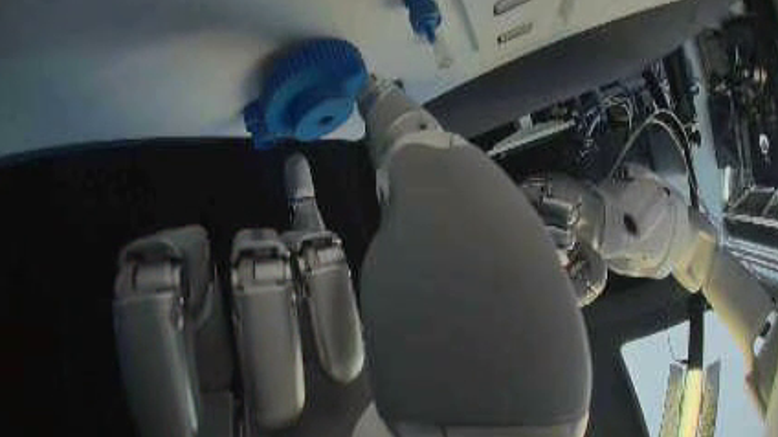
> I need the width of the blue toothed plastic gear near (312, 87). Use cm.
4.1cm.
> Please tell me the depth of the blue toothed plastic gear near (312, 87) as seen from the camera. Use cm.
11.5cm.
